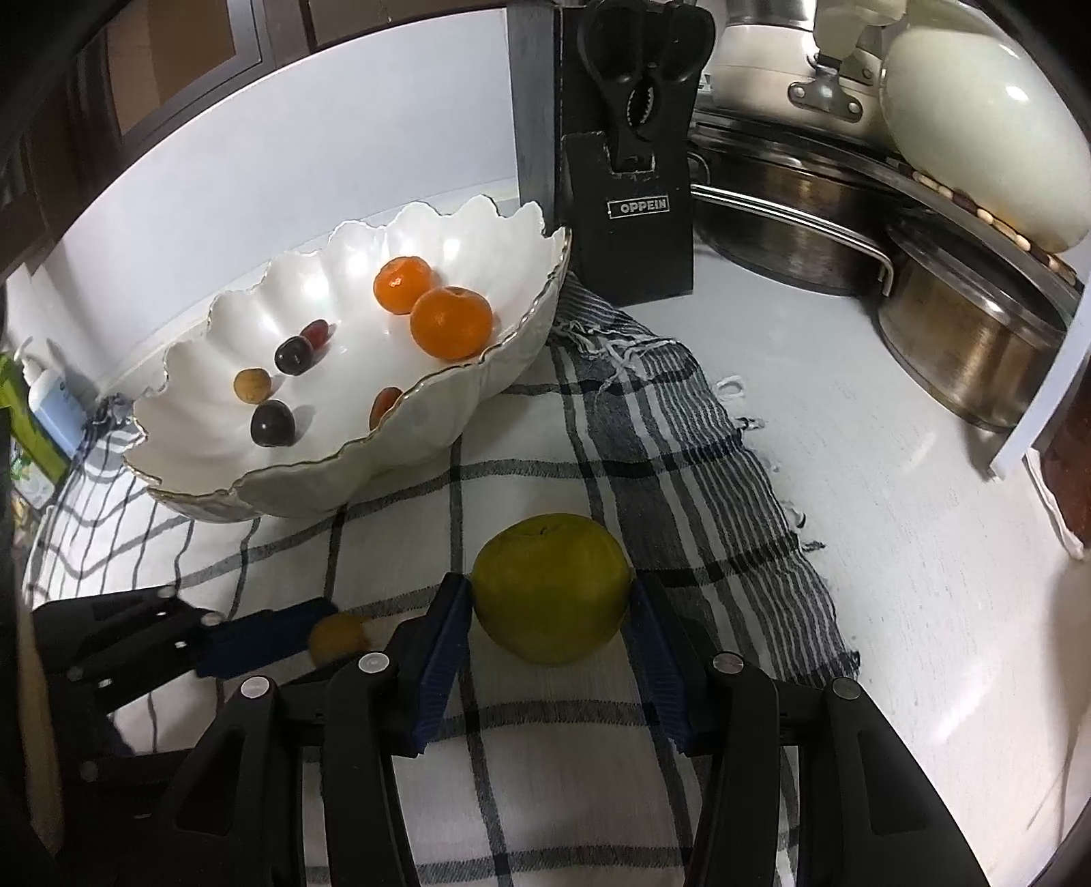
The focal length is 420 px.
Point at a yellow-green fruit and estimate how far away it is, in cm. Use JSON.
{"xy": [551, 580], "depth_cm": 10.6}
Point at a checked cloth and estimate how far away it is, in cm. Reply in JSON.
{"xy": [551, 777], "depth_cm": 10.7}
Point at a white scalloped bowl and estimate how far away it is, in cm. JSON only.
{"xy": [198, 460], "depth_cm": 17.9}
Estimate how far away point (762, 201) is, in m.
0.222
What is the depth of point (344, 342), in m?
0.267
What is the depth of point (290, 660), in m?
0.136
